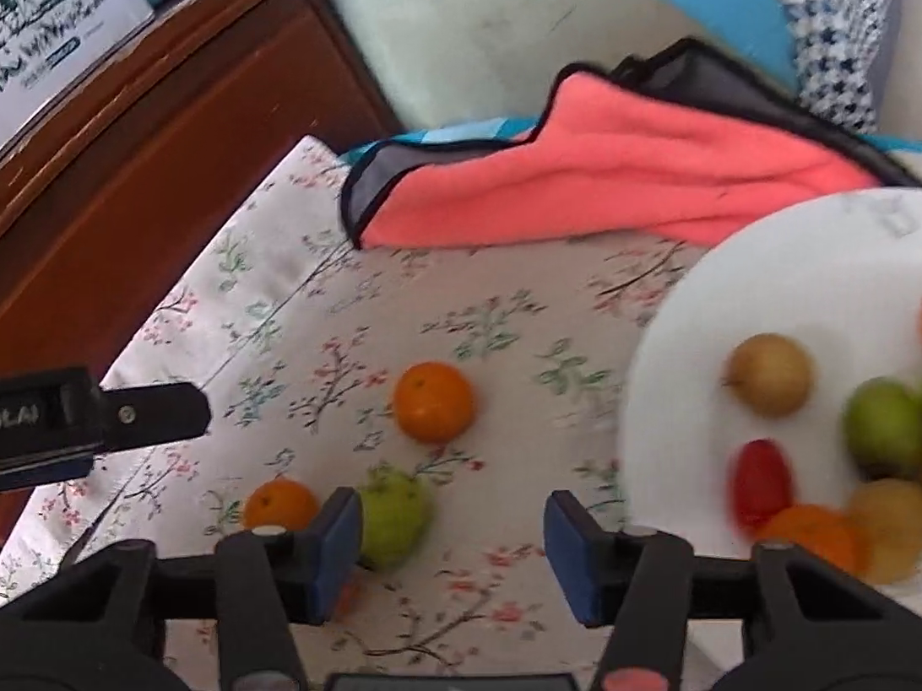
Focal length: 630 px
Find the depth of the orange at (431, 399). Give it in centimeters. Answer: 24.3 cm
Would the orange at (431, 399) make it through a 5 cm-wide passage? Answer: yes
